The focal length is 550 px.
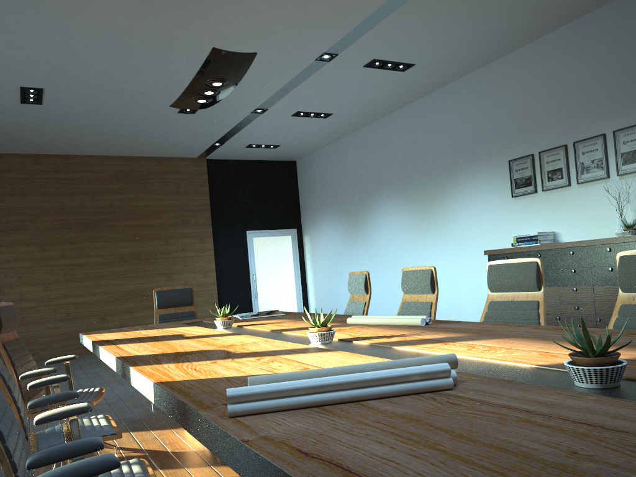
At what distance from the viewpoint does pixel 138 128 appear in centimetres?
890

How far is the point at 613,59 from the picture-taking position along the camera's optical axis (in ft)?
19.0

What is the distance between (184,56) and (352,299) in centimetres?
347

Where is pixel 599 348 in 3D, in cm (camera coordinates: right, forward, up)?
(73, 143, -22)

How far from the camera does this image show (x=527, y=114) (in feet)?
22.3

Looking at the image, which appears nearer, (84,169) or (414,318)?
(414,318)

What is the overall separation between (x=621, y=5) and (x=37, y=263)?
9555 millimetres

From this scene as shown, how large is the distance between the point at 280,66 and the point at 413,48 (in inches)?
64.0

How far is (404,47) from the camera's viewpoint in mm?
6526

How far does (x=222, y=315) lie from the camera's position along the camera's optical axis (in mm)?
4039

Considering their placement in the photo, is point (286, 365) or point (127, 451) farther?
point (127, 451)

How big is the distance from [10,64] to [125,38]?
1.47 metres

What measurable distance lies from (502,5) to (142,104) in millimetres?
4858

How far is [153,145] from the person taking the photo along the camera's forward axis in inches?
395

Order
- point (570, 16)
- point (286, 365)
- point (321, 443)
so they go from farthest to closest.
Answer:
1. point (570, 16)
2. point (286, 365)
3. point (321, 443)

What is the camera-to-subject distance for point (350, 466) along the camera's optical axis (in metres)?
0.97

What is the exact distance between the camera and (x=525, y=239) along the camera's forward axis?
6589mm

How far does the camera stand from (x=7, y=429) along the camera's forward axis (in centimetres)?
180

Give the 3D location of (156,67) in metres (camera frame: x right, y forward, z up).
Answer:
(-1.90, 6.49, 2.32)

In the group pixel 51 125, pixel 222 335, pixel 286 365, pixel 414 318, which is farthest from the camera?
pixel 51 125

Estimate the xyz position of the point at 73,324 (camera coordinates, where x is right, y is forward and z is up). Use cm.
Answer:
(-448, 1010, -111)

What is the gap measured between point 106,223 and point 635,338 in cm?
994

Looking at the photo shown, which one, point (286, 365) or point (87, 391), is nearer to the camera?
point (286, 365)
